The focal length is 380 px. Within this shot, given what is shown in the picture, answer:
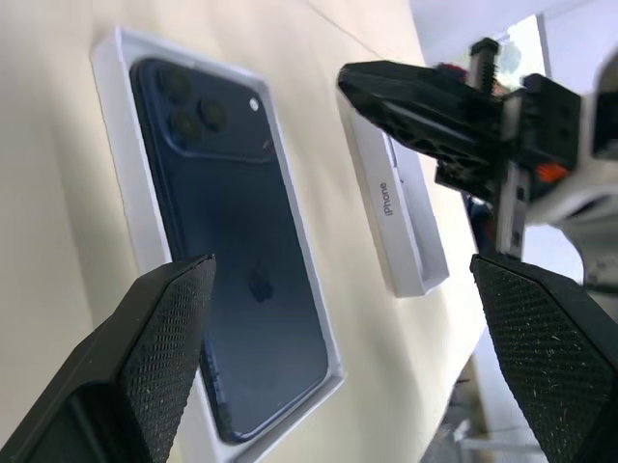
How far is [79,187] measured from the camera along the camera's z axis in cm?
13.4

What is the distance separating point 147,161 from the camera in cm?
13.6

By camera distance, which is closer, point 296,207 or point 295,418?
point 295,418

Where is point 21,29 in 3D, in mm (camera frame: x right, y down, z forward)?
(-100, -71, 131)

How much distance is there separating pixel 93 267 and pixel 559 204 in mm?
194

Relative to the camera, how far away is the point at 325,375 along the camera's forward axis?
194 mm

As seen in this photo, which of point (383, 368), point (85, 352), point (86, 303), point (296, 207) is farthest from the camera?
point (383, 368)

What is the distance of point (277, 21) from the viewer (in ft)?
0.94

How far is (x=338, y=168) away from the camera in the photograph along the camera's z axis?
31.4cm

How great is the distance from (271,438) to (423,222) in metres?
0.31

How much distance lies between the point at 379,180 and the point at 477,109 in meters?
0.19

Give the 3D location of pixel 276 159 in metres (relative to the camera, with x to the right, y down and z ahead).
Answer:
(-0.017, -0.039, 0.204)

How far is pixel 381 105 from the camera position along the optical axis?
0.501 feet

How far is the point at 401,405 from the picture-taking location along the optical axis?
1.006 feet

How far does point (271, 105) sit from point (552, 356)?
182mm

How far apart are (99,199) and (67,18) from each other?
0.240 feet

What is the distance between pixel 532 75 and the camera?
0.523 feet

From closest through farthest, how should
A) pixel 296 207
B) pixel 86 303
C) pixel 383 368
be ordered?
1. pixel 86 303
2. pixel 296 207
3. pixel 383 368

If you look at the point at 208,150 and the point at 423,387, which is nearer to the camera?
the point at 208,150

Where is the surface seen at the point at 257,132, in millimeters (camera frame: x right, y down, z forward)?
(-26, -51, 194)

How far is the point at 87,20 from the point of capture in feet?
0.50

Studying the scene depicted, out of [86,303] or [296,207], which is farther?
[296,207]

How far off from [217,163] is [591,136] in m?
0.16
